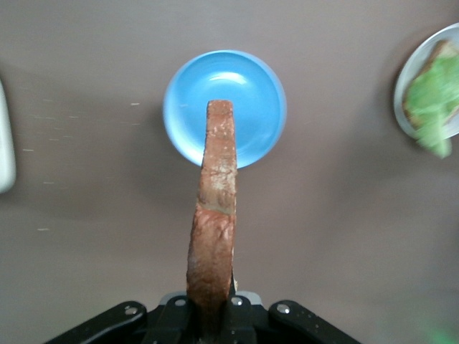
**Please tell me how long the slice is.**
About 11.7 cm

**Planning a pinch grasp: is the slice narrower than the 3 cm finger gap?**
Yes

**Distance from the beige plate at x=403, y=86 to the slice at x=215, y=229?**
About 53.0 cm

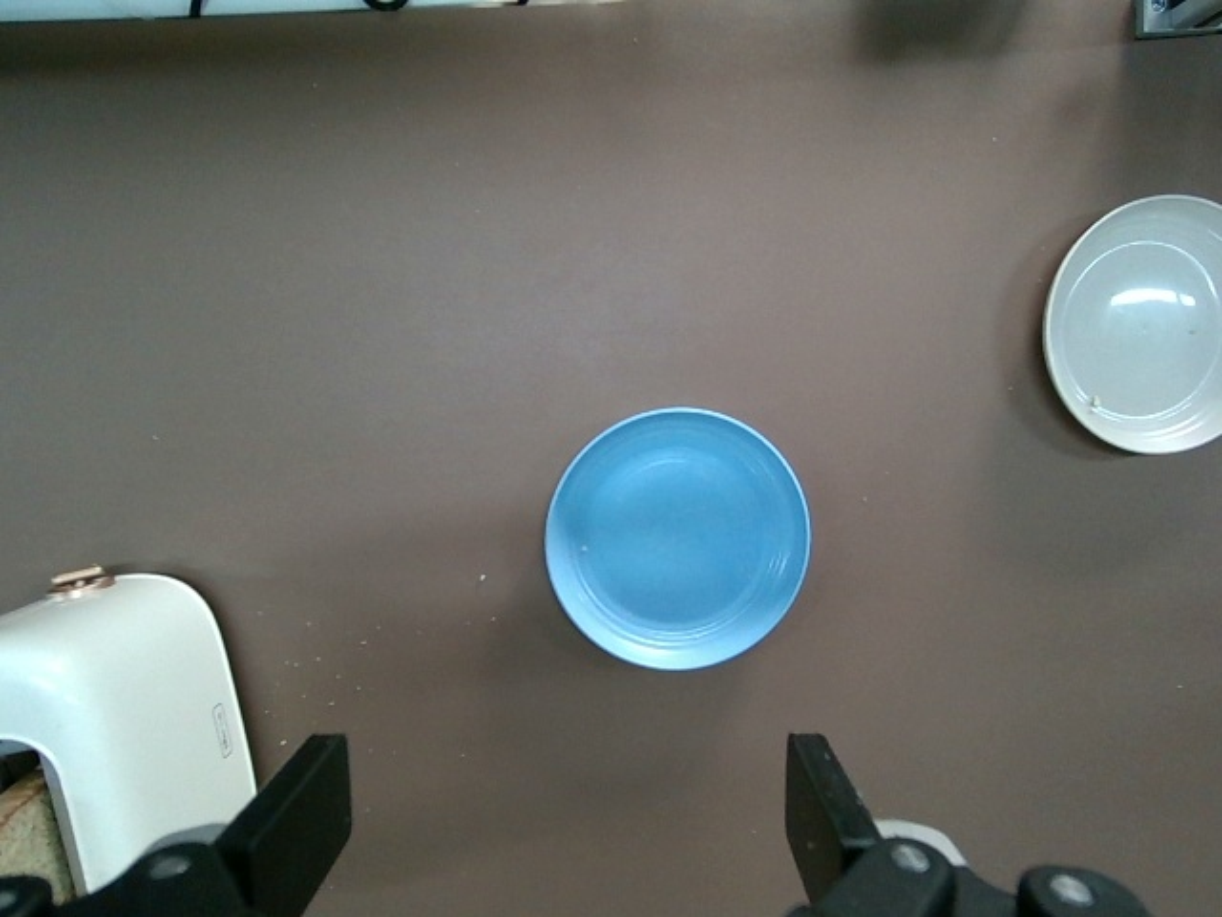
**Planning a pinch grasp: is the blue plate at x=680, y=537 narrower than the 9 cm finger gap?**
No

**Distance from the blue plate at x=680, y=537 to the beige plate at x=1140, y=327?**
About 40.2 cm

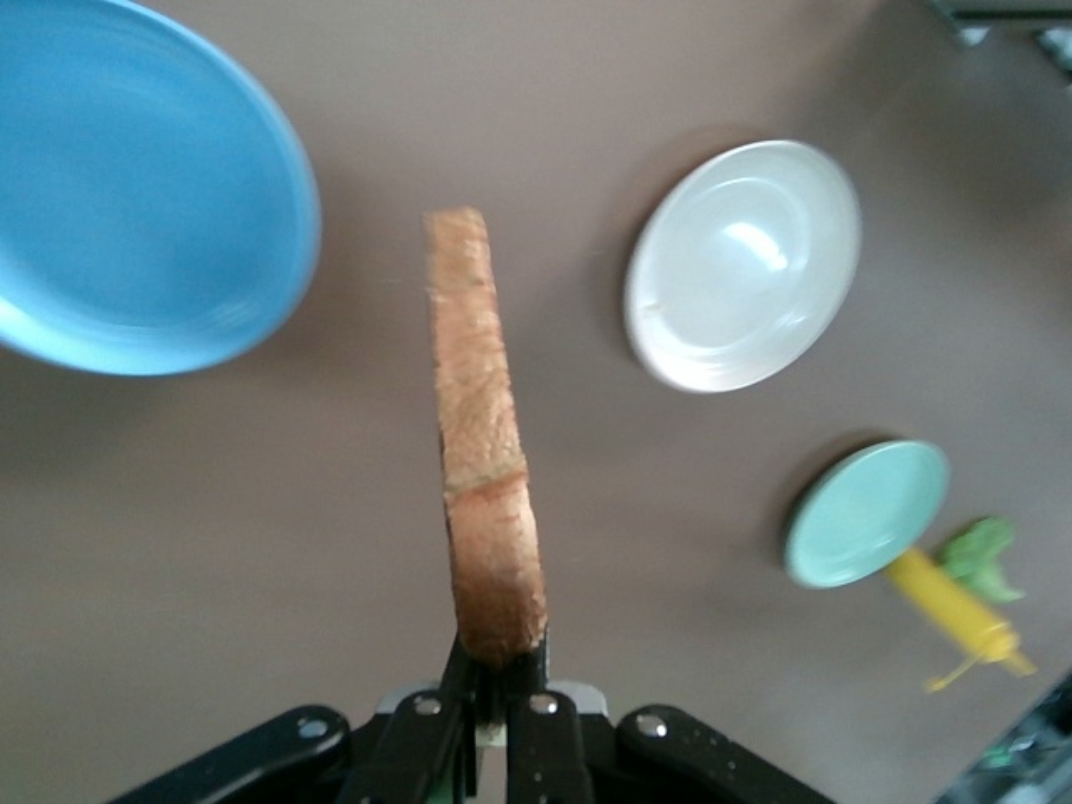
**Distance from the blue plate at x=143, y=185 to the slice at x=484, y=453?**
About 33.5 cm

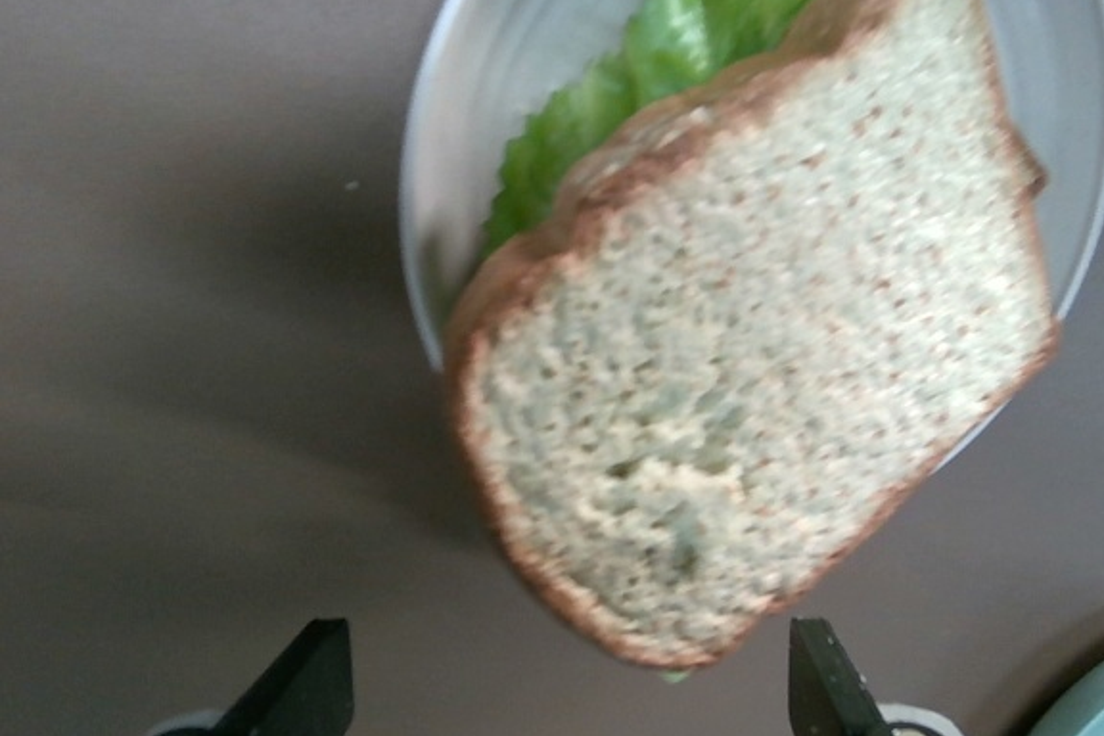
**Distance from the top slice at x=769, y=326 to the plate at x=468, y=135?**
About 8.1 cm

